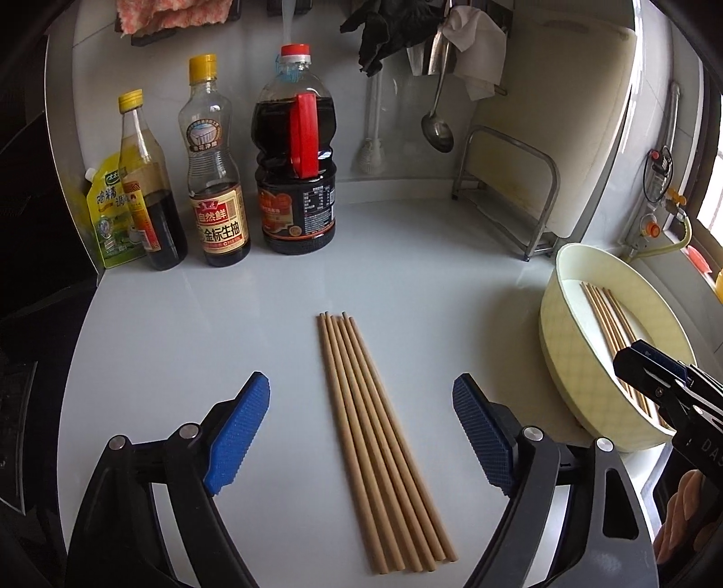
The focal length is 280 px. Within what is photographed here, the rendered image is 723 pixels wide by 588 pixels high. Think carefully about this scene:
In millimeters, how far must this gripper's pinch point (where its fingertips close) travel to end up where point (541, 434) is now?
86

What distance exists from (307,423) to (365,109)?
0.432 metres

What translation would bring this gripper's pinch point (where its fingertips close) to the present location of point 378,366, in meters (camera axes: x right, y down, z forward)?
(0.016, 0.022, 0.113)

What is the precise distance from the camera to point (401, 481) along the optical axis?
168 mm

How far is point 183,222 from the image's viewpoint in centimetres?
37.3

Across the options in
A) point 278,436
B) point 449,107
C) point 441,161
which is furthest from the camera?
point 441,161

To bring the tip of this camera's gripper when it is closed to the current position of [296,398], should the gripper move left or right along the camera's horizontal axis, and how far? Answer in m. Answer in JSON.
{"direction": "left", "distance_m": 0.054}

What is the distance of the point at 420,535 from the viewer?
13.7cm

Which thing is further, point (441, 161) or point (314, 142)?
point (441, 161)

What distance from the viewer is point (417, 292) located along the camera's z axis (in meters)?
0.315

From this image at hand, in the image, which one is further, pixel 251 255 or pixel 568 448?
pixel 251 255

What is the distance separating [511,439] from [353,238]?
34.9cm

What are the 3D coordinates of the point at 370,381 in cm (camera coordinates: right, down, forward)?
(0.8, 6.7, 22.7)

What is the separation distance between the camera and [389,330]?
0.273m

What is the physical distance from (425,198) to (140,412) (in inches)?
21.80

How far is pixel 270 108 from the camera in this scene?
22.6 cm

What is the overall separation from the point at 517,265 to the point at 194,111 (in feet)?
1.523

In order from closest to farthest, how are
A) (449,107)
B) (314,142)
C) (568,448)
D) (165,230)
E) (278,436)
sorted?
(568,448) → (278,436) → (314,142) → (165,230) → (449,107)

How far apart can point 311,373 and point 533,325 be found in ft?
0.856

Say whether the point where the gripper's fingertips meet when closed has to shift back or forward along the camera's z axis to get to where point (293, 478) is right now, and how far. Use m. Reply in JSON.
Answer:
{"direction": "forward", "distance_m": 0.038}

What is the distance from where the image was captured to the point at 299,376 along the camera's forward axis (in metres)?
0.231

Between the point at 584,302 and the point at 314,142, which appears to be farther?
the point at 584,302

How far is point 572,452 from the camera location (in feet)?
0.198

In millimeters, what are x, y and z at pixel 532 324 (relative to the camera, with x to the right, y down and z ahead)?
(207, 27, 291)

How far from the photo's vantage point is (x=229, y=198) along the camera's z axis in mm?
270

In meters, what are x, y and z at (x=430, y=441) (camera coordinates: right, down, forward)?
(0.055, 0.110, 0.196)

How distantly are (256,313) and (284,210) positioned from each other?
0.405 feet
